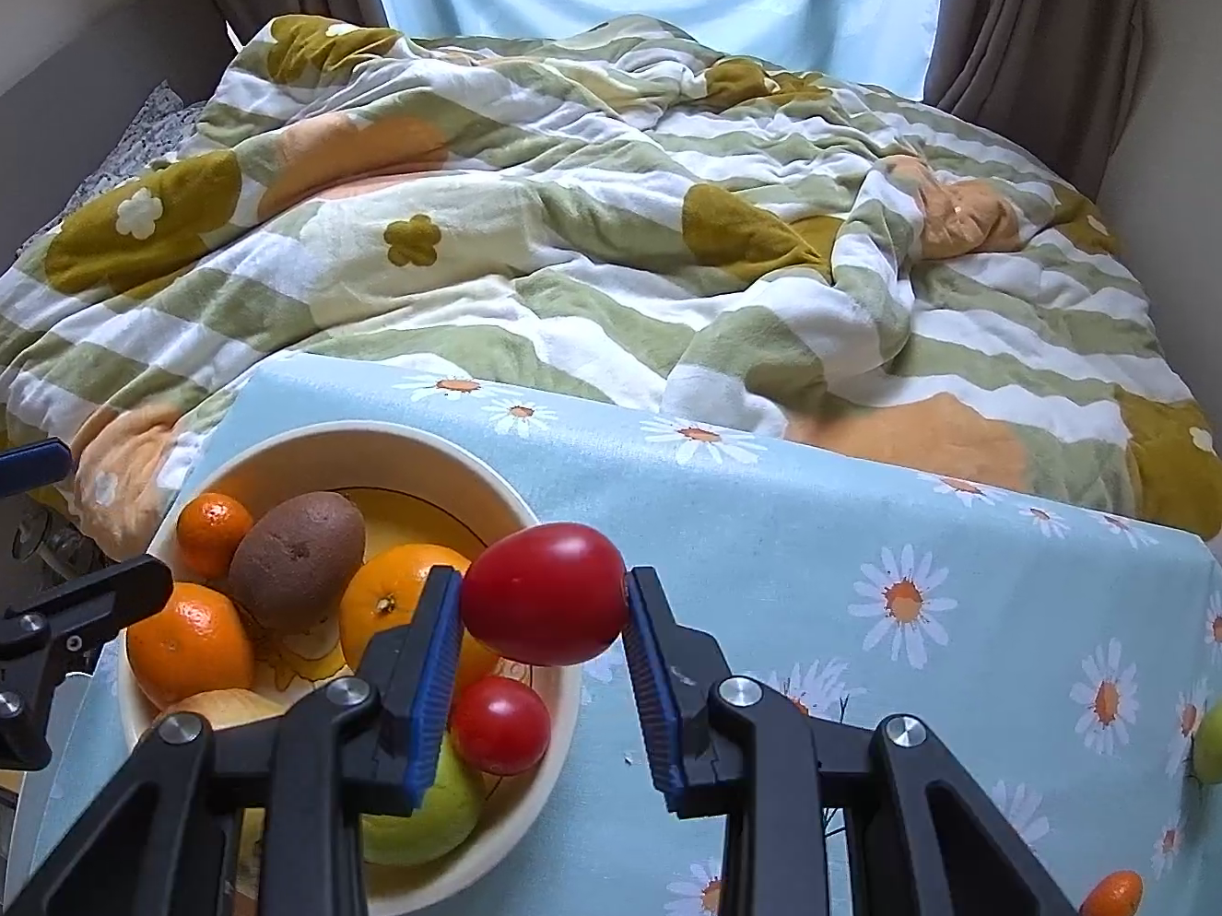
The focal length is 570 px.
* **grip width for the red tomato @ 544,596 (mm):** 33
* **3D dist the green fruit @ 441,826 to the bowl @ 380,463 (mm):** 148
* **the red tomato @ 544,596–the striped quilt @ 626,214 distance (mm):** 547
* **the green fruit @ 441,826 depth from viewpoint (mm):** 140
